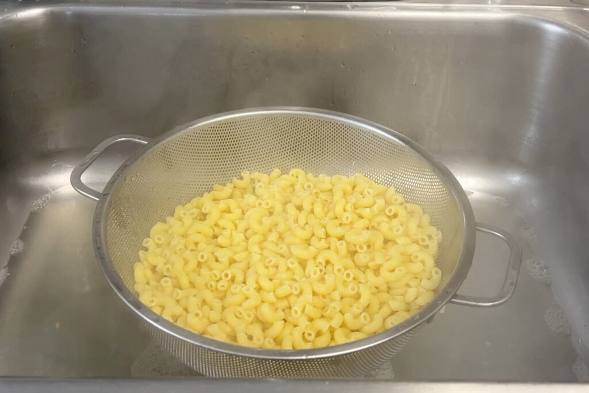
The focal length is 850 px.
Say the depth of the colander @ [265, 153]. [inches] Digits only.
28.4
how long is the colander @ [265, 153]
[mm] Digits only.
356
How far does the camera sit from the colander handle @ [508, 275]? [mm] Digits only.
572
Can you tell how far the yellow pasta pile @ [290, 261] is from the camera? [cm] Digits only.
63.0
